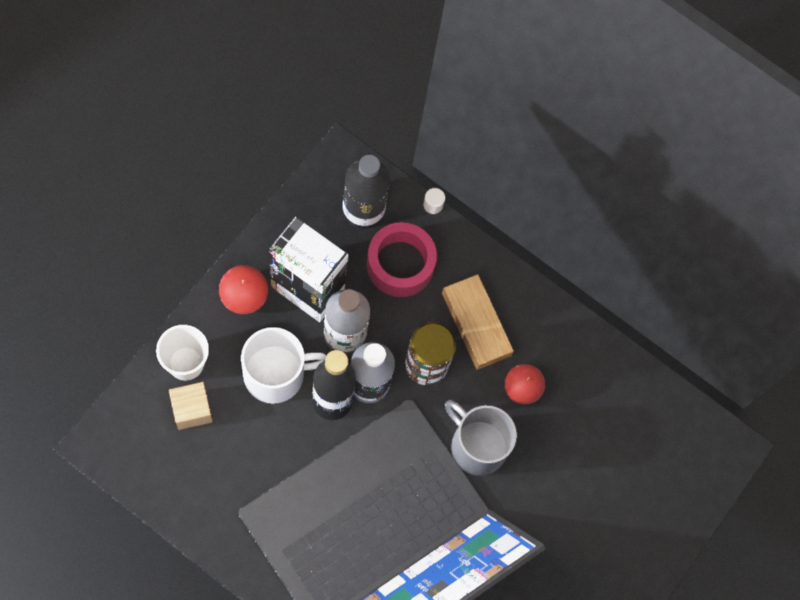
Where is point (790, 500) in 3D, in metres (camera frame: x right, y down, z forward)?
(0.799, 0.410, 3.048)

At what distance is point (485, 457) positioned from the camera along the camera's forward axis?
2221 millimetres

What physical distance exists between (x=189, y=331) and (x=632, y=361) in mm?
675

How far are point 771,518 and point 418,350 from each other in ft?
3.979

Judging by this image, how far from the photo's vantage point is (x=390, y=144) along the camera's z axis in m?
3.222

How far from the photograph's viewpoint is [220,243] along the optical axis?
123.20 inches

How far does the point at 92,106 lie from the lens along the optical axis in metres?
3.202

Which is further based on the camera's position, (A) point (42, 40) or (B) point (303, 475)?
(A) point (42, 40)

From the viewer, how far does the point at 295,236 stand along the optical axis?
2121 millimetres

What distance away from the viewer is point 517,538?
2.064 meters

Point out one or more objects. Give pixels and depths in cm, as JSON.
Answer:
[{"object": "bottle", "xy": [365, 192], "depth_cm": 219.0}]

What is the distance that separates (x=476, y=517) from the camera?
7.170 ft

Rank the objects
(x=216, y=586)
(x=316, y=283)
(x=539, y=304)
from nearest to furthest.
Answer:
(x=316, y=283) < (x=539, y=304) < (x=216, y=586)

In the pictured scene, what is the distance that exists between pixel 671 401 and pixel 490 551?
1.319ft

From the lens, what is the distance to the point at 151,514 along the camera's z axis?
216.6 cm

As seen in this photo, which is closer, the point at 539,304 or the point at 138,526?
the point at 539,304

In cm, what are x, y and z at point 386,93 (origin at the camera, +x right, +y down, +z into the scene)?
(-3.0, -45.2, 325.8)

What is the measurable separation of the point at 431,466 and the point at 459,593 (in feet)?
0.821
